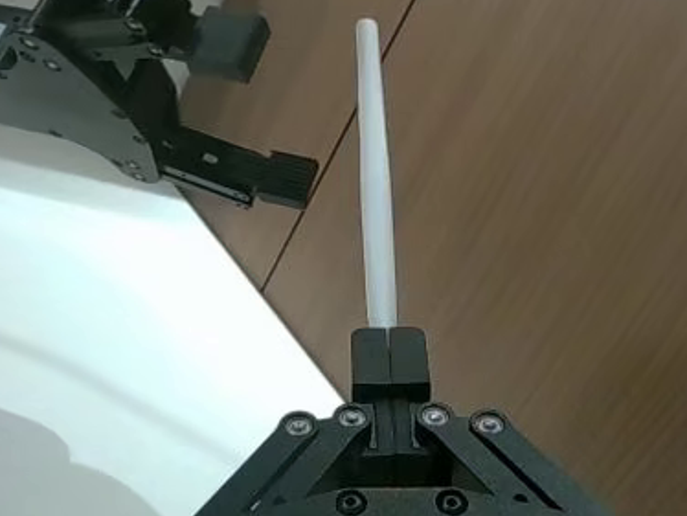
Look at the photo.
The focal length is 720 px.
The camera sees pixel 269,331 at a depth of 823 mm.
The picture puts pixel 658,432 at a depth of 543 mm.
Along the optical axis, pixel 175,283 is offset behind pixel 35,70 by 593 mm.
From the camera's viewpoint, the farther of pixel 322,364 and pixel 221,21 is pixel 322,364.
